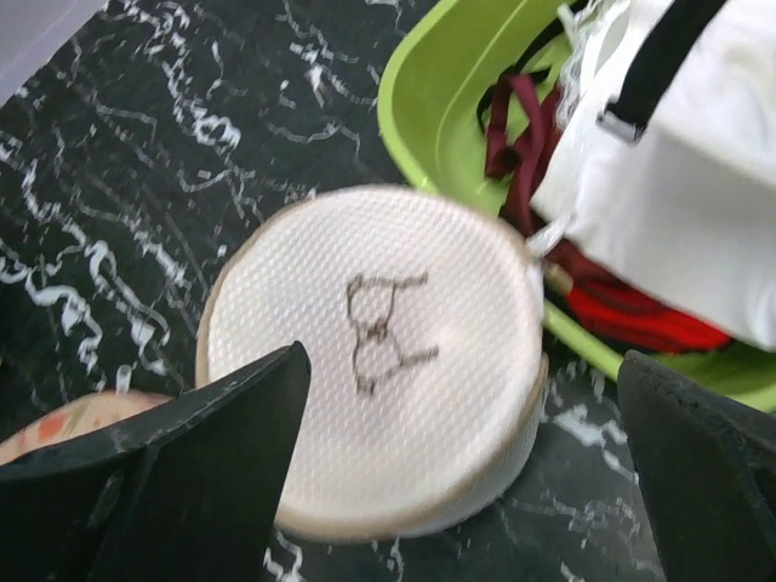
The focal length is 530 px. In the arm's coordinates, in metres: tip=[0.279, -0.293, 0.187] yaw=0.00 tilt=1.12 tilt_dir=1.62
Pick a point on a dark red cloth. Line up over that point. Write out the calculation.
Dark red cloth: at (617, 312)
Spot straight below the gripper: (480, 379)
Error right in the image ≈ 0.065 m
Error up in the image ≈ 0.039 m
Image right, in the arm's axes = (cos(yaw), sin(yaw)) = (cos(0.00), sin(0.00)) = (1.000, 0.000)
Image up, in the arm's axes = (-sin(yaw), cos(yaw)) = (0.000, 1.000)
Move = error right × image right + error up × image up = 0.065 × (1.000, 0.000) + 0.039 × (0.000, 1.000) = (0.065, 0.039) m
Target = tip + move = (0.279, -0.293) + (0.065, 0.039) = (0.344, -0.254) m
Distance to move = √(0.065² + 0.039²) = 0.076 m
Lined up before moving (within 0.02 m)? 0.076 ≥ 0.02, so no
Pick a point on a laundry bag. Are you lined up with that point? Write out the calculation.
Laundry bag: at (381, 275)
Spot straight below the gripper: (480, 379)
Error right in the image ≈ -0.046 m
Error up in the image ≈ 0.047 m
Image right, in the arm's axes = (cos(yaw), sin(yaw)) = (cos(0.00), sin(0.00)) = (1.000, 0.000)
Image up, in the arm's axes = (-sin(yaw), cos(yaw)) = (0.000, 1.000)
Move = error right × image right + error up × image up = -0.046 × (1.000, 0.000) + 0.047 × (0.000, 1.000) = (-0.046, 0.047) m
Target = tip + move = (0.279, -0.293) + (-0.046, 0.047) = (0.233, -0.246) m
Distance to move = √((-0.046)² + 0.047²) = 0.066 m
Lined up (within 0.02 m)? 0.066 ≥ 0.02, so no
